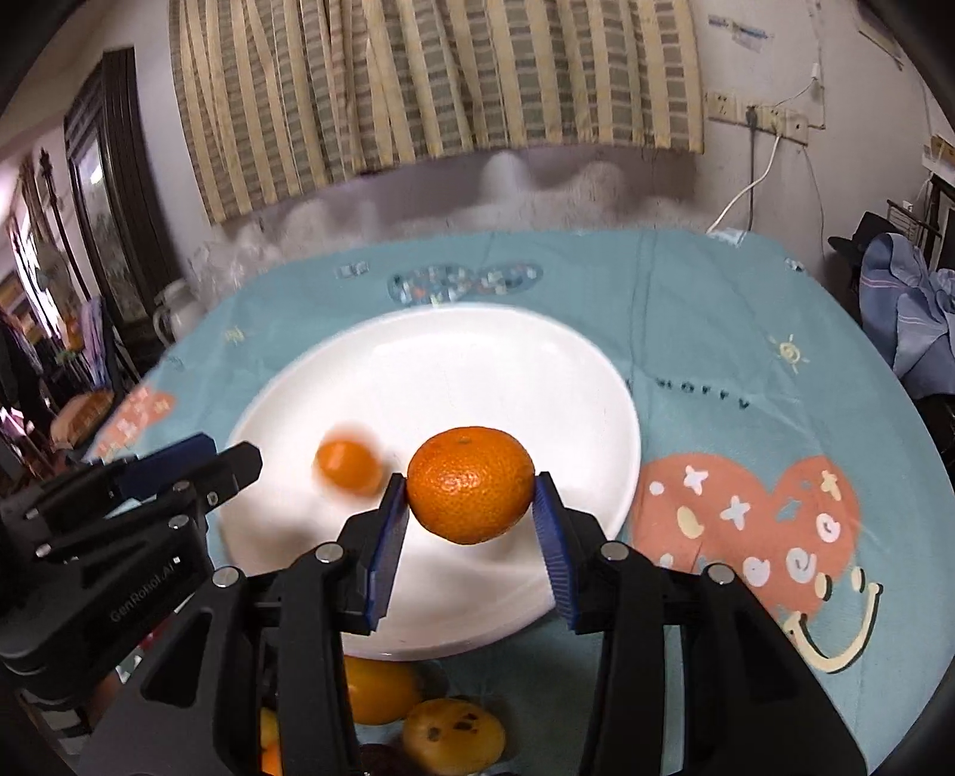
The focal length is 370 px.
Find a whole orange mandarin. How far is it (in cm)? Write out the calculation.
Pixel: (472, 484)
Endpoints: (406, 485), (533, 485)
Apparent size = 533 − 406 = 127 px
True size ≈ 4.0 cm
Depth = focal length × true size / apparent size = 370 × 4.0 / 127 = 11.7 cm
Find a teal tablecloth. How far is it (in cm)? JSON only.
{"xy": [717, 311], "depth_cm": 27.3}
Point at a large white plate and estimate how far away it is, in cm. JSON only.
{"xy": [478, 359], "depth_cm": 27.0}
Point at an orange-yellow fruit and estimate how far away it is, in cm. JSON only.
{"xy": [379, 687], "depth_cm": 10.2}
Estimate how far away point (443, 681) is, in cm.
12.0
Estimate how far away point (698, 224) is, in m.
0.77
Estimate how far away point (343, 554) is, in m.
0.07
